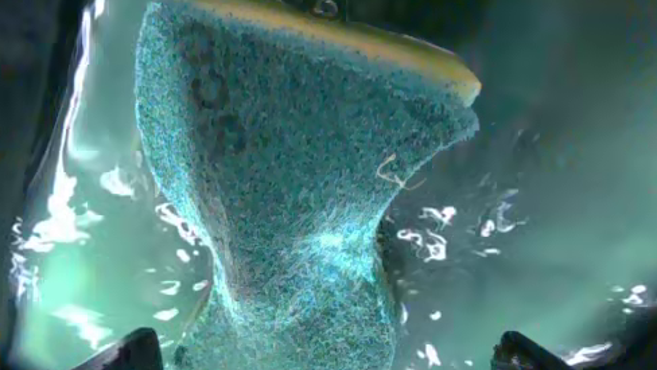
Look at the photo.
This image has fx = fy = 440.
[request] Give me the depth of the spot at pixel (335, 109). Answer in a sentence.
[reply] The scene depth at the spot at pixel (335, 109) is 0.083 metres.
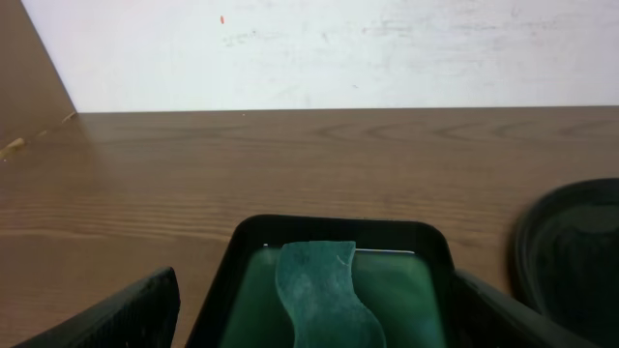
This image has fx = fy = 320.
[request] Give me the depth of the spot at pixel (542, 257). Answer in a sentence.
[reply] The scene depth at the spot at pixel (542, 257) is 0.288 metres.
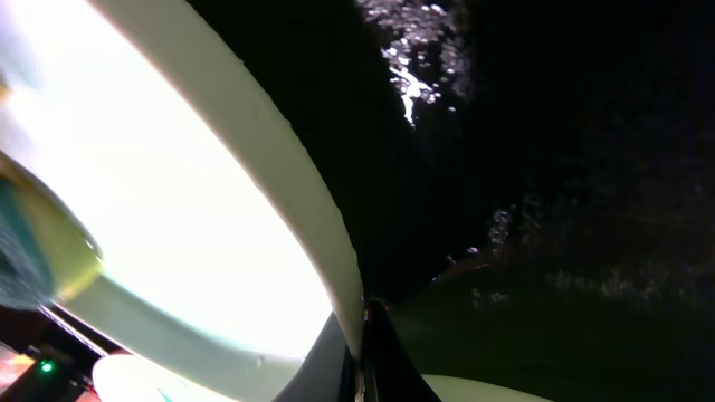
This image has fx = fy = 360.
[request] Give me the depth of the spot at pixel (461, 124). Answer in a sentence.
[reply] The scene depth at the spot at pixel (461, 124) is 0.061 metres.
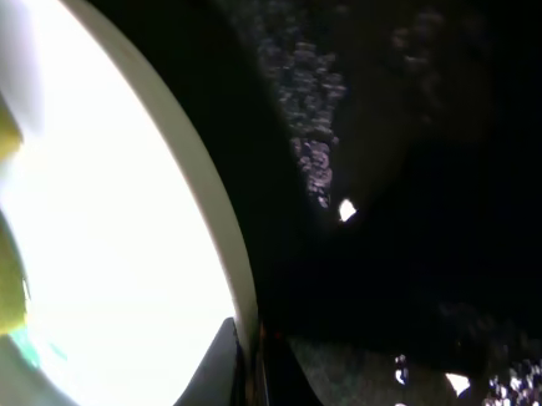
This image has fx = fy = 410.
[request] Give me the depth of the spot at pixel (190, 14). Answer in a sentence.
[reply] The scene depth at the spot at pixel (190, 14) is 0.088 metres.
